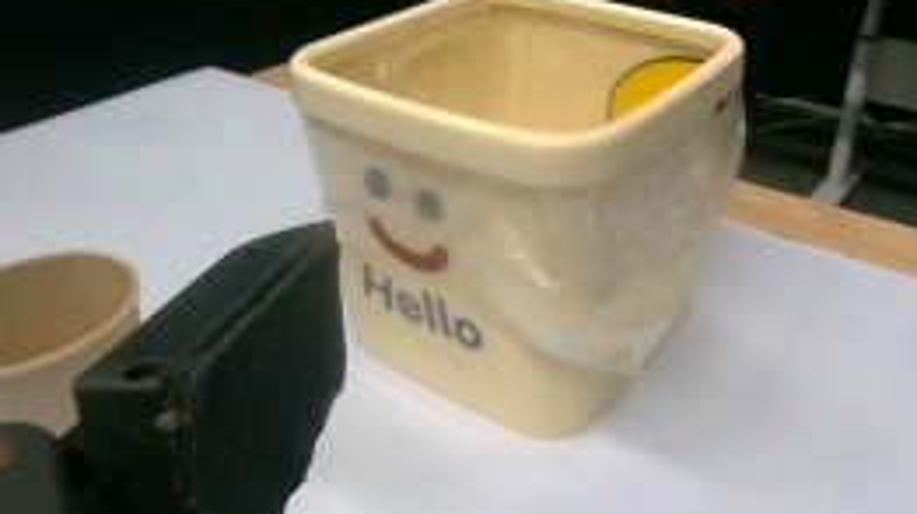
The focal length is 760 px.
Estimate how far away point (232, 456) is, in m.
0.07
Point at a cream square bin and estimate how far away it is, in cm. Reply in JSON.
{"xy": [523, 197], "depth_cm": 26.5}
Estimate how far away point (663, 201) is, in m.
0.30
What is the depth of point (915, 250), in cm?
51.6
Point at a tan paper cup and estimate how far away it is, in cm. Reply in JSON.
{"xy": [15, 330], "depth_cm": 29.6}
